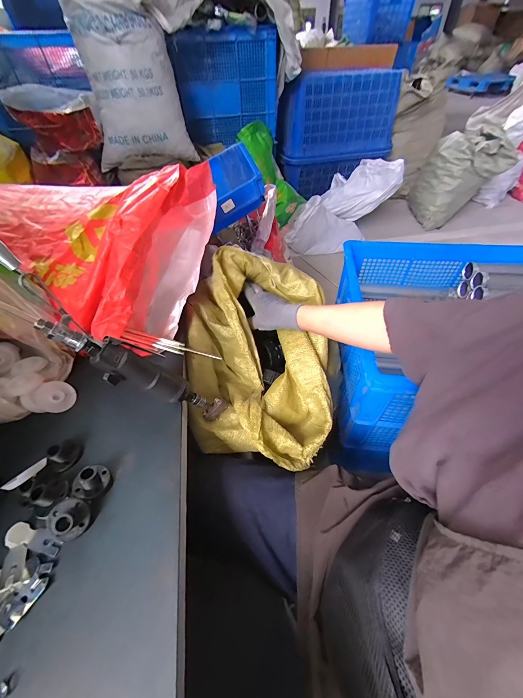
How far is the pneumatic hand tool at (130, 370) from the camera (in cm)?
38.8
